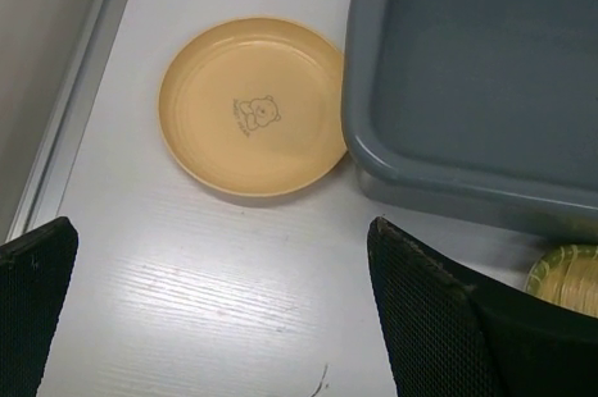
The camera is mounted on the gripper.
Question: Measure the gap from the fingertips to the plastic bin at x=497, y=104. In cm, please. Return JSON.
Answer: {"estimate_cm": 44.8}

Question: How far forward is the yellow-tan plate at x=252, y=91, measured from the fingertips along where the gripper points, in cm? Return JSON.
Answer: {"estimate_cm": 30.9}

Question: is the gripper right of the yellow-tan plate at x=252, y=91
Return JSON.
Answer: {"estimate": false}

